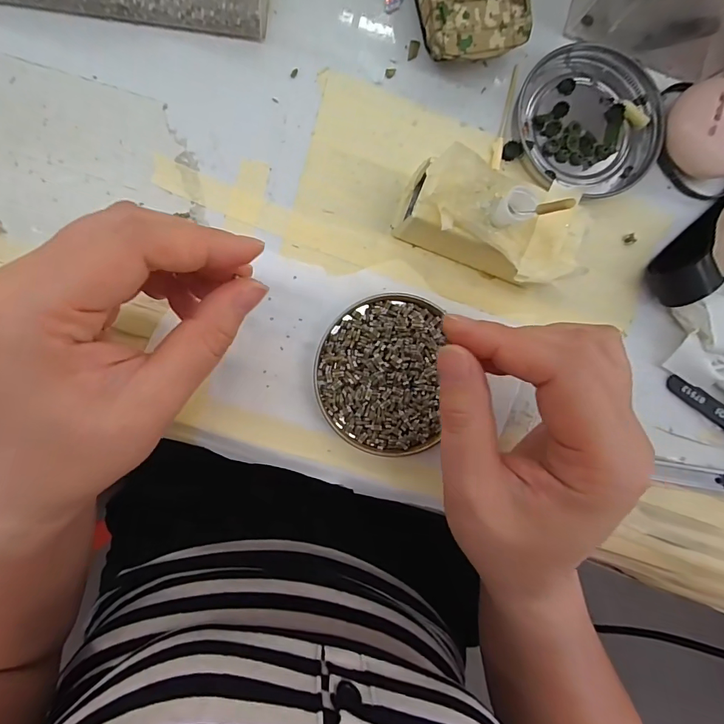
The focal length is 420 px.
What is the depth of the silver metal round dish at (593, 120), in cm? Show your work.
Edges: (588, 43), (588, 198)
Real span ≈ 8.3 cm
Apparent span = 198 - 43 = 155 px
Distance = focal length × real span / apparent span = 420 × 8.3 / 155 = 22.5 cm
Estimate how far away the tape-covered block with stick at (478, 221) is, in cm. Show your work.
Edges: (404, 194), (577, 263)
Real span ≈ 8.9 cm
Apparent span = √((577 - 404)² + (263 - 194)²) = 186 px
Distance = focal length × real span / apparent span = 420 × 8.9 / 186 = 20.1 cm
